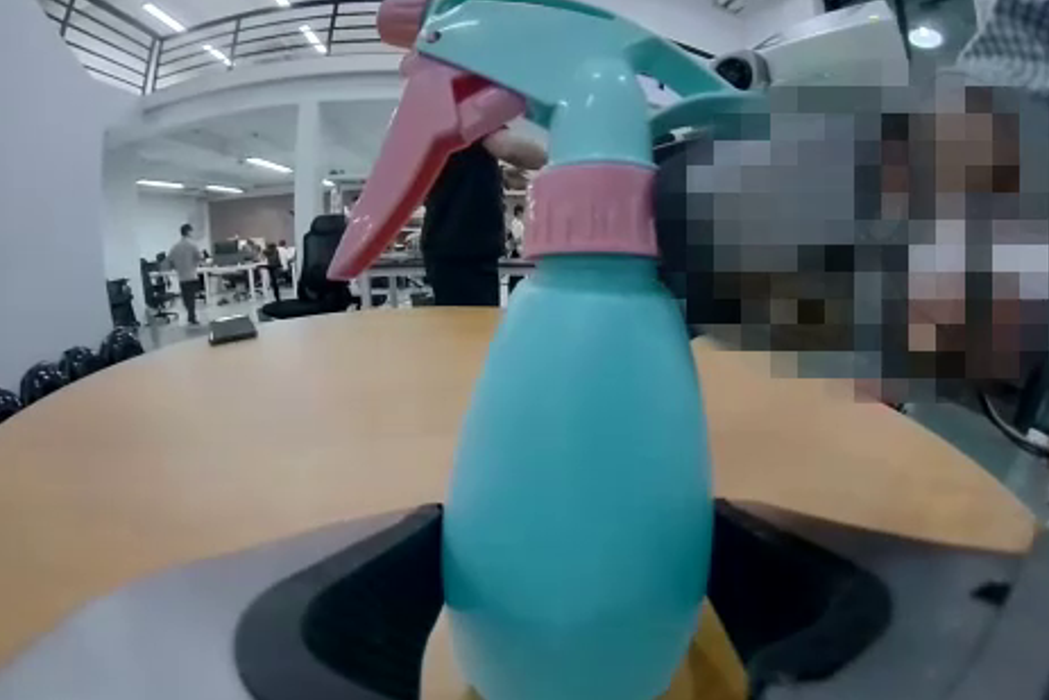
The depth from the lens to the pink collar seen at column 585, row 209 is 2.6 inches.
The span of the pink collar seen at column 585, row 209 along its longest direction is 1.0 inches.
